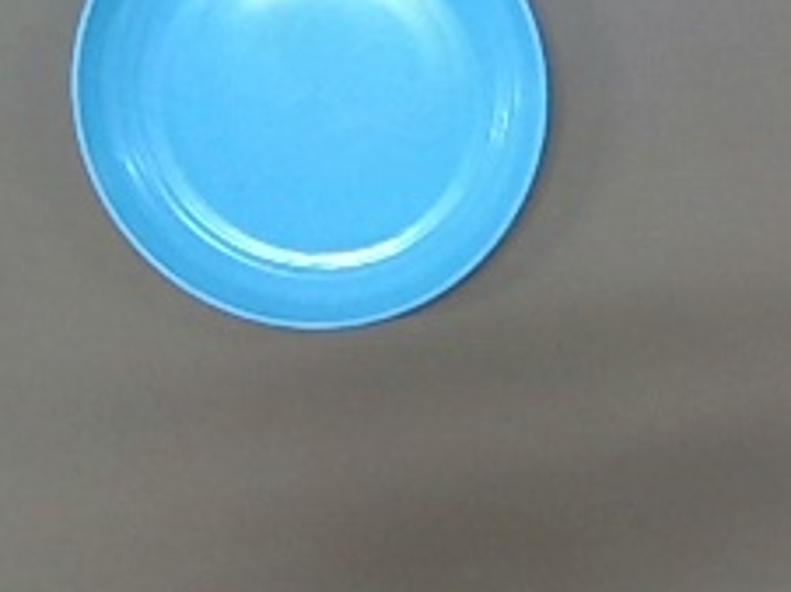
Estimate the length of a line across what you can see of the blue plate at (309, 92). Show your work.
Physical size ≈ 19.9 cm
Edge pixels: (71, 92), (547, 92)
Size in the image = 547 − 71 = 476 px
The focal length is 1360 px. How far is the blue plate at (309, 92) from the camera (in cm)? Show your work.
Distance = focal length × physical size ÷ size in the image = 1360 × 19.9 ÷ 476 = 56.9 cm
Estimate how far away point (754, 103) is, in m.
0.592
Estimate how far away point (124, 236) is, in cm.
60.0
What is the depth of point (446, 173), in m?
0.586
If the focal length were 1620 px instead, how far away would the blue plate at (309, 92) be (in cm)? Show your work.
Distance = focal length × physical size ÷ size in the image = 1620 × 19.9 ÷ 476 = 67.7 cm
